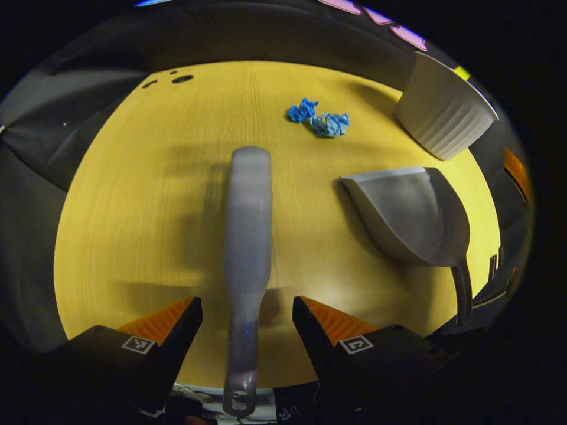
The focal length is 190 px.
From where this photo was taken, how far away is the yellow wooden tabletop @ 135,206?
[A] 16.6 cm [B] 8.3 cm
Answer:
A
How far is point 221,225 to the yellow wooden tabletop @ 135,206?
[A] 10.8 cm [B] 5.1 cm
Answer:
A
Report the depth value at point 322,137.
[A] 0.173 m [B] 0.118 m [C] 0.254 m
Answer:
C
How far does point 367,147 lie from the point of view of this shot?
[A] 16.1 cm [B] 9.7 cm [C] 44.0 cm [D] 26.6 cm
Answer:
D
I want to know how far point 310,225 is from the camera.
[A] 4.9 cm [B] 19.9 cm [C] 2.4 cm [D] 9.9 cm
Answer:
B
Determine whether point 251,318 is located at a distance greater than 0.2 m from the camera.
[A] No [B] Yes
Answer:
A
